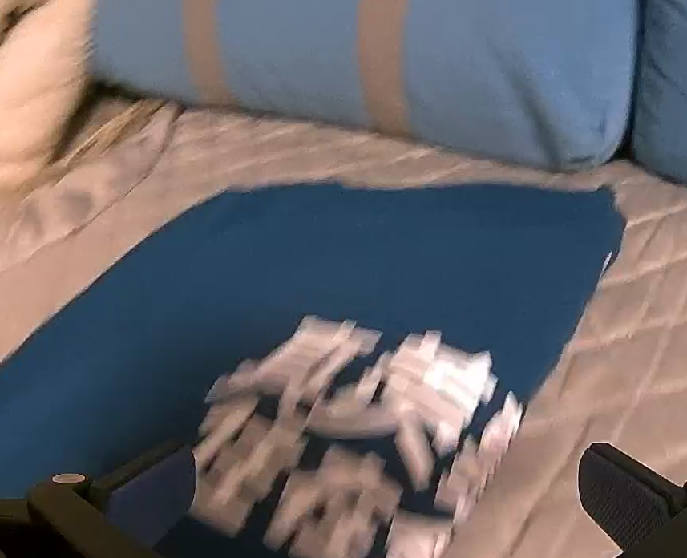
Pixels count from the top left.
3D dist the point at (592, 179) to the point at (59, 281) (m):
0.432
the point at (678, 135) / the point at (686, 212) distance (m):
0.055
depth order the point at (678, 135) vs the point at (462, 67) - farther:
point at (462, 67)
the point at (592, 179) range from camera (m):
0.415
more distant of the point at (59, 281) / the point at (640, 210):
point at (59, 281)
